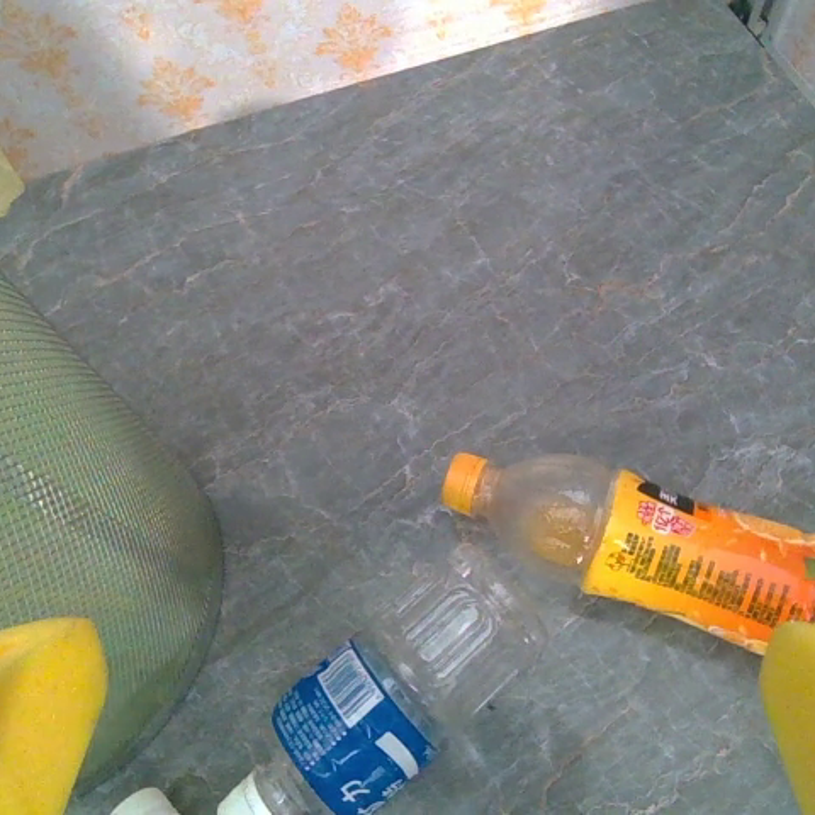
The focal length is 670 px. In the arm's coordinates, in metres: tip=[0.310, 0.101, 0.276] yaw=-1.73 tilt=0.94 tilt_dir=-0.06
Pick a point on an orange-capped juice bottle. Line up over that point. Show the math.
Orange-capped juice bottle: at (732, 573)
Spot straight below the gripper: (506, 716)
Gap right in the image ≈ 0.103 m
Gap up in the image ≈ 0.054 m
Image right, in the arm's axes = (cos(yaw), sin(yaw)) = (cos(-1.73), sin(-1.73)) = (-0.159, -0.987)
Image up, in the arm's axes = (-sin(yaw), cos(yaw)) = (0.987, -0.159)
Move = gap right × image right + gap up × image up = 0.103 × (-0.159, -0.987) + 0.054 × (0.987, -0.159) = (0.037, -0.110) m
Goal = tip + move = (0.310, 0.101) + (0.037, -0.110) = (0.347, -0.009) m
Distance to move = √(0.037² + (-0.110)²) = 0.116 m
Lined up already (within 0.02 m)? 0.116 ≥ 0.02, so no
